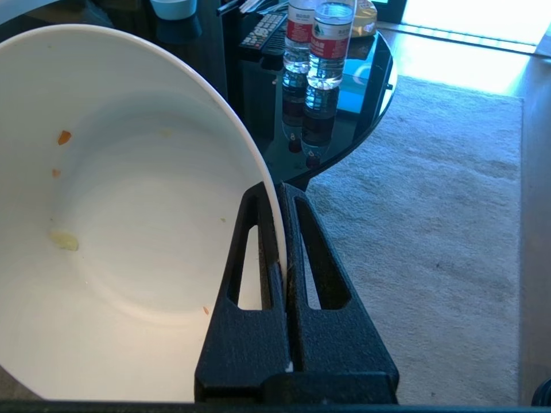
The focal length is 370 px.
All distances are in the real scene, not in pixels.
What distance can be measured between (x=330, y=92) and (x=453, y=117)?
0.91m

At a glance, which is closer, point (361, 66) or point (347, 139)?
point (347, 139)

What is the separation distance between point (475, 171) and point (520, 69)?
74.4cm

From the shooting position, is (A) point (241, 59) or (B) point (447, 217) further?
(B) point (447, 217)

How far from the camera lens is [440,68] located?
1.62 m

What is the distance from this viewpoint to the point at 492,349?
0.82 metres

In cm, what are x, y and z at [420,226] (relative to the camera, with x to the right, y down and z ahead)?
(39.7, 5.7, 105.2)

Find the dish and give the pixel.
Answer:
(107,229)

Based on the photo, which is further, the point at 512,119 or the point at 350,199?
the point at 512,119

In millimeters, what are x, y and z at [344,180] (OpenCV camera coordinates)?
(210, -78, 1168)

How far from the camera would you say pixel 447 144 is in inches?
51.06

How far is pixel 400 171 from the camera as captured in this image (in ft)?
3.94

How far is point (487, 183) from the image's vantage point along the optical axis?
117.8cm

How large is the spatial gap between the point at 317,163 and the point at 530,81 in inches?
58.04

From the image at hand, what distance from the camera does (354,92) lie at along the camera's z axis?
689 millimetres

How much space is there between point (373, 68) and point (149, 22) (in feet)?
1.78

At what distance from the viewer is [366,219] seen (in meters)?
1.06

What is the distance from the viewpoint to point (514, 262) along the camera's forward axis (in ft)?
3.24
